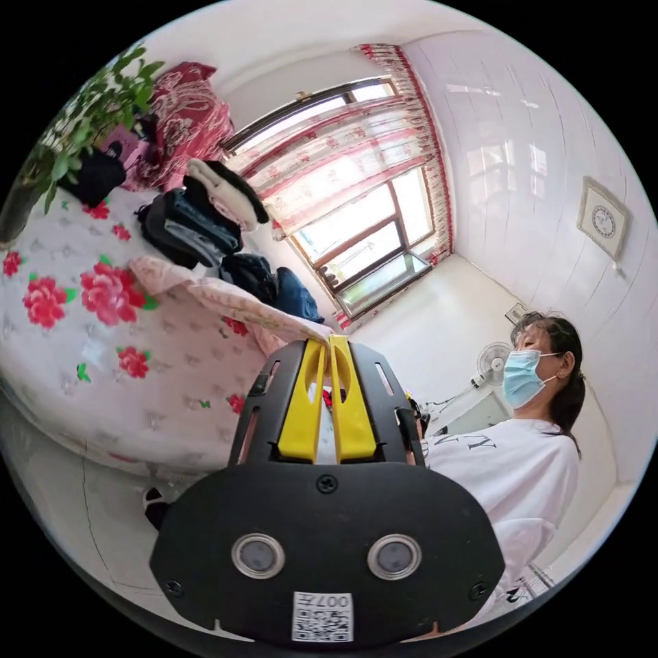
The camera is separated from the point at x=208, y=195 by 0.54 meters.
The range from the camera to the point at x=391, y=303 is 3.07 meters.
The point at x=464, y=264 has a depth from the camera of 2.79 meters.
